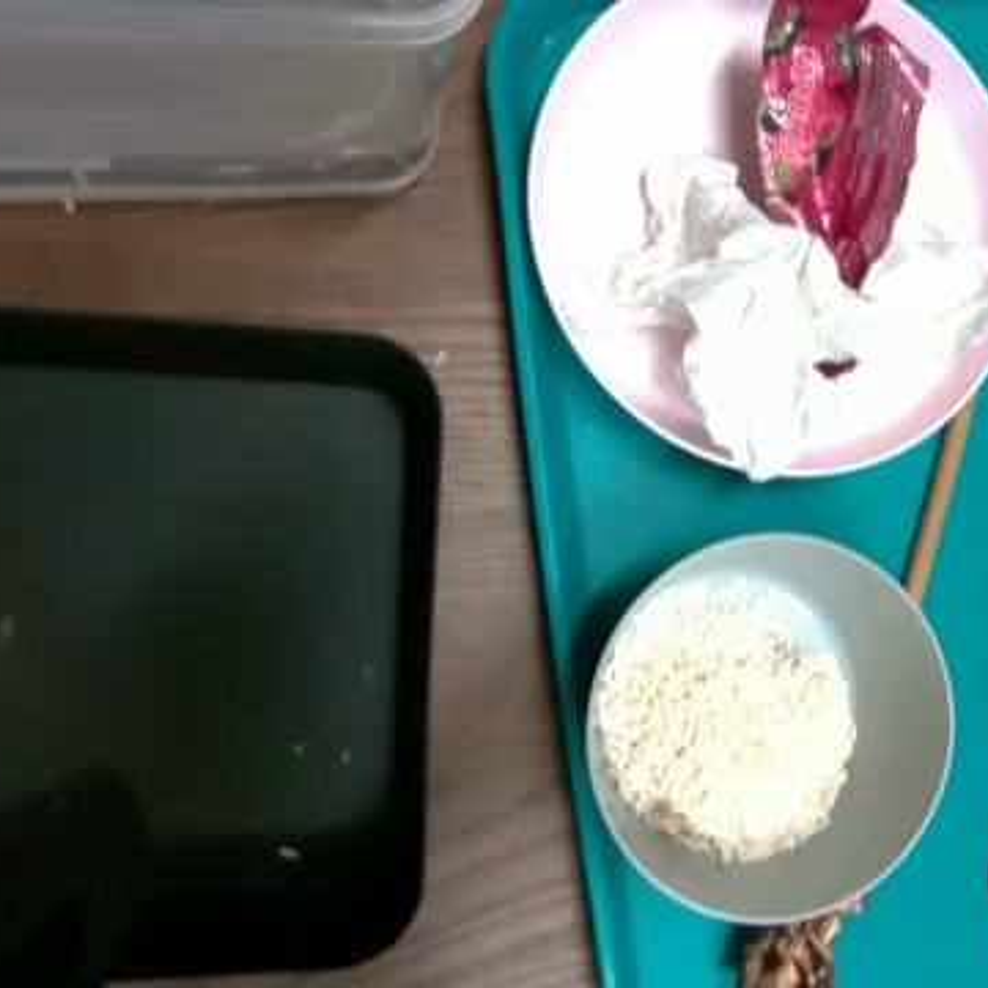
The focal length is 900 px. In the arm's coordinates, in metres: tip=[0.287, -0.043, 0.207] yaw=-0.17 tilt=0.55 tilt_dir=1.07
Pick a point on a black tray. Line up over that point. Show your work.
Black tray: at (67, 522)
Spot straight below the gripper: (447, 634)
Offset right in the image ≈ -0.121 m
Offset up in the image ≈ 0.036 m
Image right, in the arm's axes = (cos(yaw), sin(yaw)) = (cos(-0.17), sin(-0.17)) = (0.986, -0.169)
Image up, in the arm's axes = (-sin(yaw), cos(yaw)) = (0.169, 0.986)
Move = offset right * image right + offset up * image up = -0.121 * (0.986, -0.169) + 0.036 * (0.169, 0.986) = (-0.113, 0.056) m
Goal = tip + move = (0.287, -0.043) + (-0.113, 0.056) = (0.174, 0.013) m
Length of the move = sqrt((-0.113)^2 + 0.056^2) = 0.126 m
Lined up already (within 0.02 m)? 0.126 >= 0.02, so no
